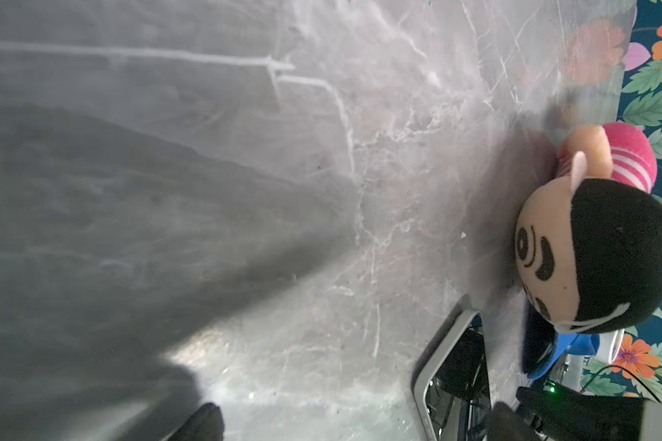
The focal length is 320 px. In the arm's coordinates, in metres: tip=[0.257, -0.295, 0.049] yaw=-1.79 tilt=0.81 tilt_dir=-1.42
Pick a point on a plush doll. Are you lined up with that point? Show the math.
Plush doll: pixel (603, 255)
Spot straight below the gripper: (281, 366)
Gap right in the picture ≈ 0.184 m
Gap up in the picture ≈ 0.020 m
Picture right, in the arm's axes = (cos(yaw), sin(yaw)) = (cos(-1.79), sin(-1.79)) = (-0.217, -0.976)
Picture up, in the arm's axes = (-sin(yaw), cos(yaw)) = (0.976, -0.217)
Move = gap right × picture right + gap up × picture up = 0.184 × (-0.217, -0.976) + 0.020 × (0.976, -0.217) = (-0.020, -0.184) m
Target = tip + move = (0.257, -0.295) + (-0.020, -0.184) = (0.237, -0.479) m
Distance to move = √((-0.020)² + (-0.184)²) = 0.185 m
Lined up (within 0.02 m)? 0.185 ≥ 0.02, so no
